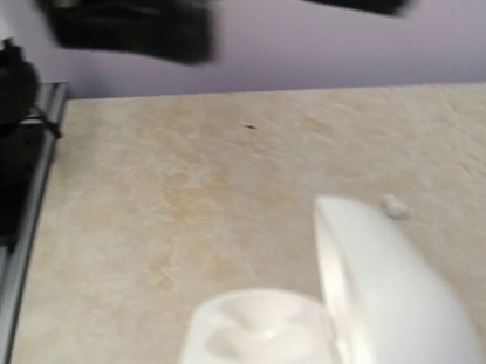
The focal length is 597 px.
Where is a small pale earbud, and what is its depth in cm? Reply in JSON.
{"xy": [392, 206], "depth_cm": 57.1}
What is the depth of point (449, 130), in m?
0.708
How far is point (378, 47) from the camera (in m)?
0.829
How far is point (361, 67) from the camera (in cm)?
84.1
